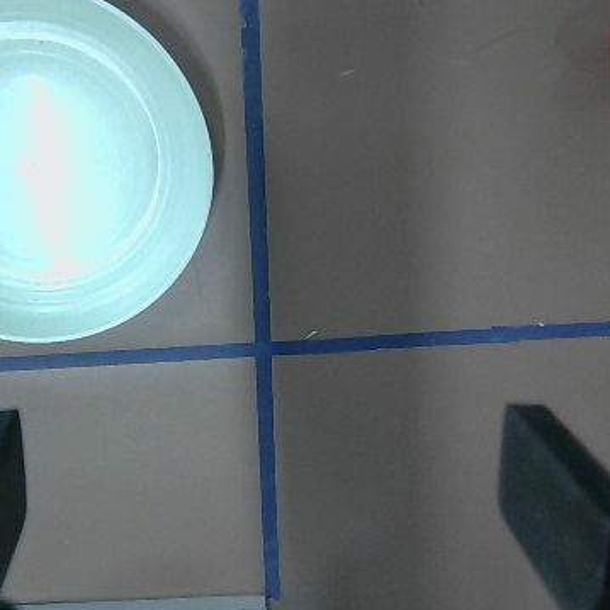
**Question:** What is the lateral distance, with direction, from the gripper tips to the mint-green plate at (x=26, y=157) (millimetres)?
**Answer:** The left-right offset of the mint-green plate with respect to the end effector is 115 millimetres to the left.

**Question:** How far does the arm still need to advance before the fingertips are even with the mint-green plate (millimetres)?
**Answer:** To be level with the mint-green plate, the gripper must still advance 282 millimetres.

